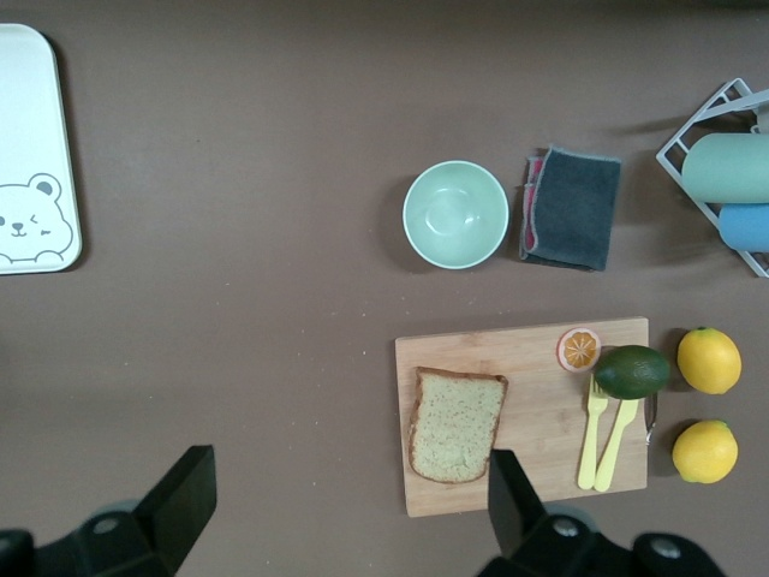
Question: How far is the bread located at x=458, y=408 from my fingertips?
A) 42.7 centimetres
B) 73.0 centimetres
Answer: A

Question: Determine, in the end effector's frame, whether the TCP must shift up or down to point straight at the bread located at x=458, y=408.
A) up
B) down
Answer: B

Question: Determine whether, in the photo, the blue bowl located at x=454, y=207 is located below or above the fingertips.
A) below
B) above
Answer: B

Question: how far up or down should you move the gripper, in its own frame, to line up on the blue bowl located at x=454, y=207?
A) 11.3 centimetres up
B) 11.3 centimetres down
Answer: A

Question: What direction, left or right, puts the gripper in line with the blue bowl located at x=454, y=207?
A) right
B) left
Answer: A

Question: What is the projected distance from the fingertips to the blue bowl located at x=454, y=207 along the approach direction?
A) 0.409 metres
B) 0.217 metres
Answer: A

